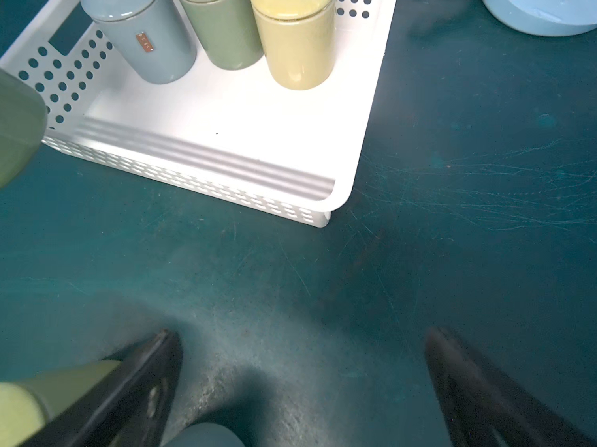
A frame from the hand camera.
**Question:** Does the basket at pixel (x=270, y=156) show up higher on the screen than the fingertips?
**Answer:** Yes.

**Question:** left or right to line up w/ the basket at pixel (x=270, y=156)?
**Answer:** Left, judging by the image.

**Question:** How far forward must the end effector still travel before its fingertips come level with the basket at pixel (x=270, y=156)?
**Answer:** Around 0.211 m forward.

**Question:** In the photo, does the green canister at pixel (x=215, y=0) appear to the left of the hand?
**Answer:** Yes

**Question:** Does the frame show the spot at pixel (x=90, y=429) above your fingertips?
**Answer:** No.

